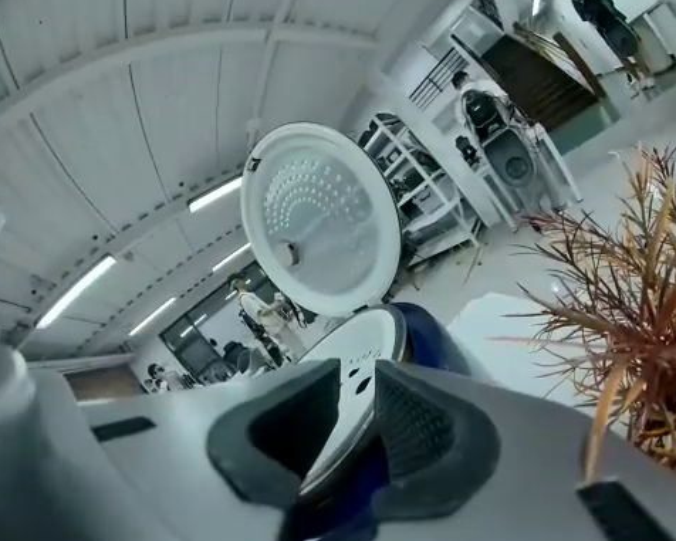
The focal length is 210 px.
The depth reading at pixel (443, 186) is 223 cm.
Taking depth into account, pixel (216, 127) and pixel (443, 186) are 258 cm apart.
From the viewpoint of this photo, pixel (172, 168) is 179 cm away.
